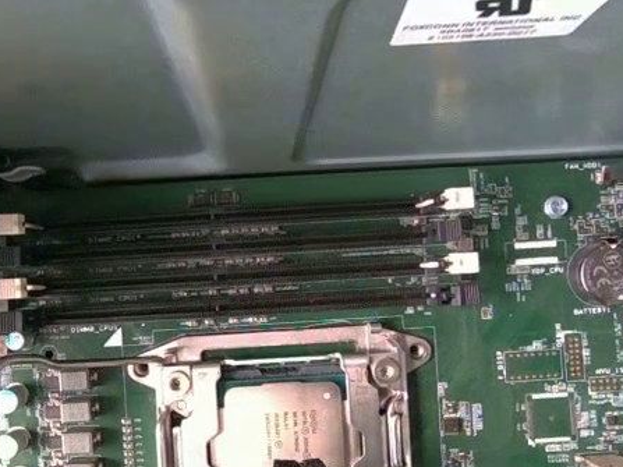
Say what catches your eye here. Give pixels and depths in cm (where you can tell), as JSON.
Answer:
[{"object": "thin wire locking lever", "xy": [85, 364]}, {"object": "cpu cover", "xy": [184, 430], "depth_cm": 17.5}, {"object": "motherboard", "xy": [540, 382], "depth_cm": 19.5}, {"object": "grey case wall", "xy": [233, 77], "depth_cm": 10.4}]

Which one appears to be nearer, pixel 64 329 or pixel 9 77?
pixel 9 77

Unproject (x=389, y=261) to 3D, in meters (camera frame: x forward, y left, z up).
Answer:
(0.190, -0.026, -0.010)

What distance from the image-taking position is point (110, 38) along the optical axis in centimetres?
9.0

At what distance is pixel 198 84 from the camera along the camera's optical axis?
0.108 meters

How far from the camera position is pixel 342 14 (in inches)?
3.28

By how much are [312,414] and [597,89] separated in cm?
12.1

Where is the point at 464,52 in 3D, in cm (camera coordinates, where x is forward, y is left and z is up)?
(10.2, -2.7, 3.2)

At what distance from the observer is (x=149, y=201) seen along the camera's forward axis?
187 millimetres

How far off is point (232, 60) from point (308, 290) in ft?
0.346

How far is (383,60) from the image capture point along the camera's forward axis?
0.337 feet

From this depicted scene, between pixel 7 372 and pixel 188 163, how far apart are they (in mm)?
95

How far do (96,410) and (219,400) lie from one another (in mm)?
42

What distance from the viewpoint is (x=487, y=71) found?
114 mm

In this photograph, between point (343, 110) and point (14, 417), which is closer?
point (343, 110)

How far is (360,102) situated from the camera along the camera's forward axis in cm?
12.6

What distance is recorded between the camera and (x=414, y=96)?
12.6cm

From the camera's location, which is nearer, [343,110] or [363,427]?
[343,110]
